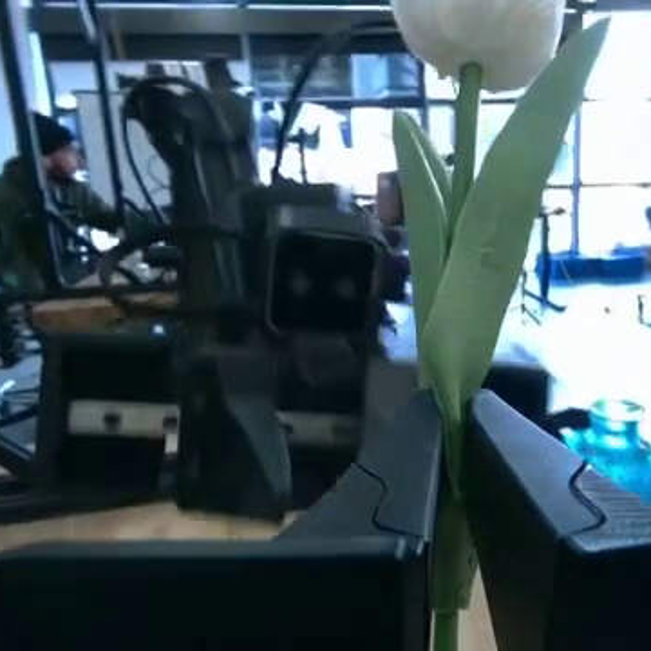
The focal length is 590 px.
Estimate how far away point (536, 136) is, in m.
0.10
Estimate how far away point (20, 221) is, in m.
1.63
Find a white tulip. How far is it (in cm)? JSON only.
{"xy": [500, 35], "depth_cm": 10.3}
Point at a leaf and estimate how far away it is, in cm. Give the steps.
Location: (503, 205)
Opposite edges: (468, 199), (532, 221)
Apparent size = sqrt((532 - 468)^2 + (221 - 199)^2) = 68 px
Actual size ≈ 1.2 cm
Distance = focal length * actual size / apparent size = 590 * 1.2 / 68 = 10.4 cm
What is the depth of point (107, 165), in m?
2.52
